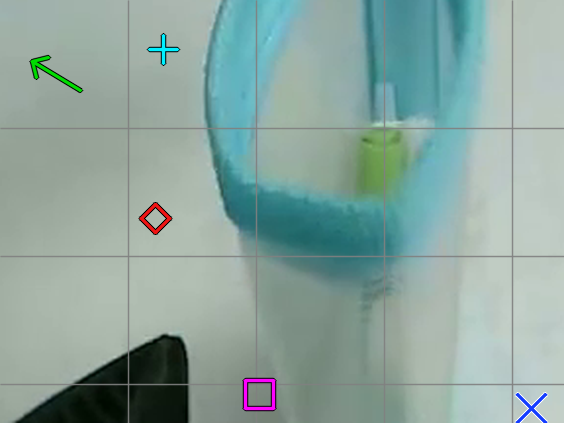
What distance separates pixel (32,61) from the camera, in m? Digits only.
0.541
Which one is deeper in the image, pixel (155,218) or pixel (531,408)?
pixel (155,218)
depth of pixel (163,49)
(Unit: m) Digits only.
0.507
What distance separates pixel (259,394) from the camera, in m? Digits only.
0.348
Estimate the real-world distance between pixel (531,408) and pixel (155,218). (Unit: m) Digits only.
0.197
